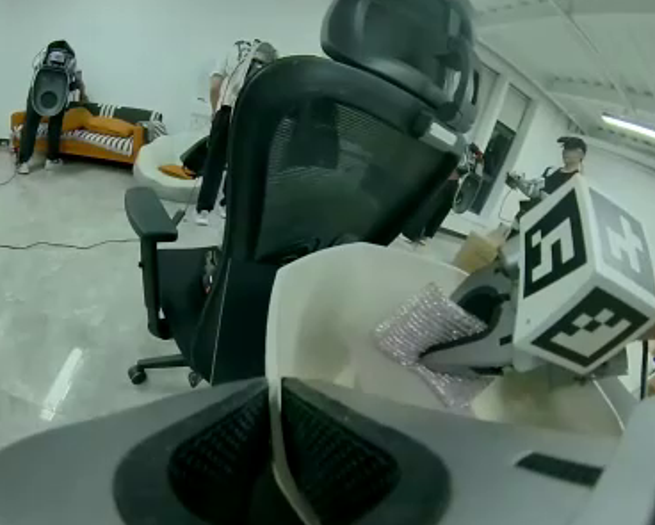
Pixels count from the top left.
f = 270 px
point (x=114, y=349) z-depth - 0.8 metres
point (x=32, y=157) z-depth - 1.7 metres
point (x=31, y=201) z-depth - 1.3 metres
